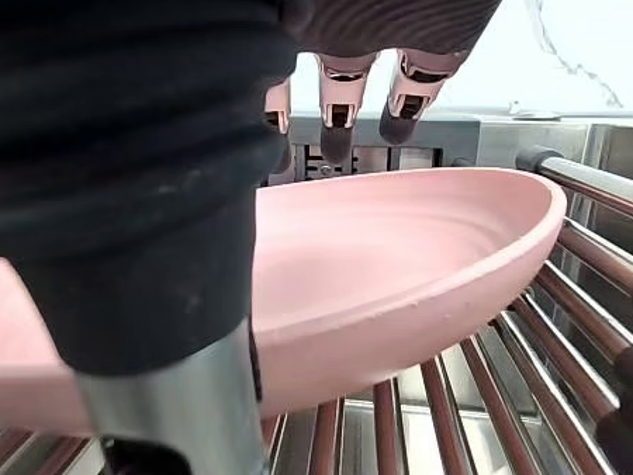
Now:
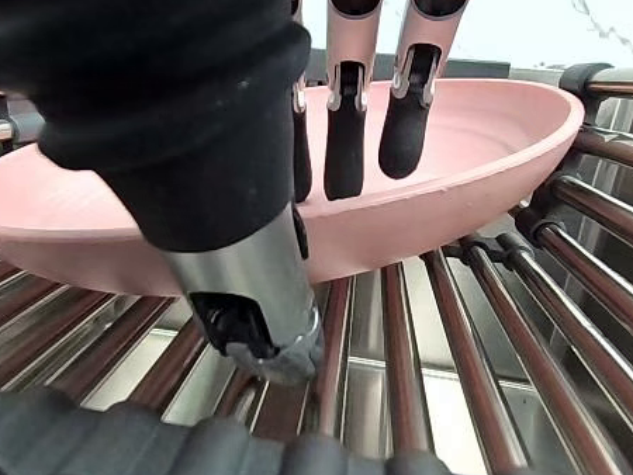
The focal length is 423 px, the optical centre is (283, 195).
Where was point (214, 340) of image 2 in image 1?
on the gripper
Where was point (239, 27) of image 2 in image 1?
on the gripper
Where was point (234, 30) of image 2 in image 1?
on the gripper
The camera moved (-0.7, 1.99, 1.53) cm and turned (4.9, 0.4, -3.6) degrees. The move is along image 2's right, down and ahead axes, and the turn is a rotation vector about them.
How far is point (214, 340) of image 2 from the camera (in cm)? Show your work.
Match in image 1: it moves with the camera, so can't triangulate
Depth ~ 7.9 cm
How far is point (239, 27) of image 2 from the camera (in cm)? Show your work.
Match in image 1: it moves with the camera, so can't triangulate
Depth ~ 5.2 cm
